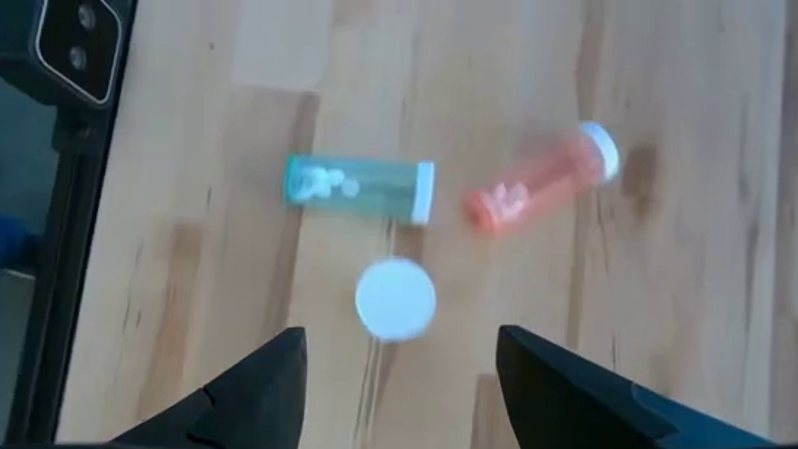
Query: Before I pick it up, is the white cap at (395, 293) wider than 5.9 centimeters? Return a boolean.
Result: false
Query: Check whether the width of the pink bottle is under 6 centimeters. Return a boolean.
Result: true
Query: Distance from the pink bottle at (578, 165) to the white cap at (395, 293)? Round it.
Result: 12 centimeters
